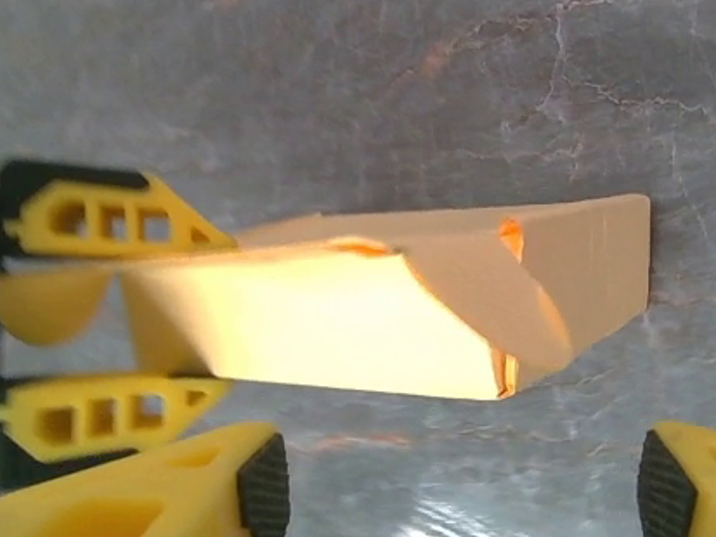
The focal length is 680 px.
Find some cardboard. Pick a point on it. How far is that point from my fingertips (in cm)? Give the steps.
Where the fingertips would meet: at (462, 453), depth ≈ 9.3 cm
Cardboard: at (442, 304), depth ≈ 12.8 cm
Forward = object depth − fingertip depth = 12.8 − 9.3 = 3.5 cm
Right of the fingertips ≈ -0.4 cm
Down from the fingertips ≈ -1.5 cm
Distance = √(forward² + right² + down²) = √(3.5² + (-0.4)² + (-1.5)²) = 3.8 cm
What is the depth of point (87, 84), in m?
0.474
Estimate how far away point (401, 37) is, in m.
0.322
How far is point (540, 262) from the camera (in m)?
0.165
